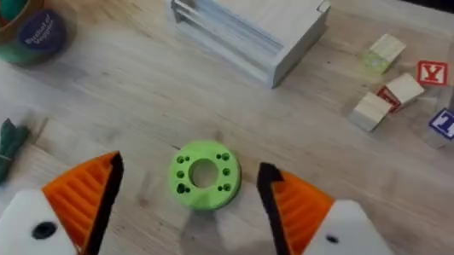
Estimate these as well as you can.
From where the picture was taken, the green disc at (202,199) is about 14.8 inches away.
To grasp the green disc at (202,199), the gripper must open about 3.4 inches.
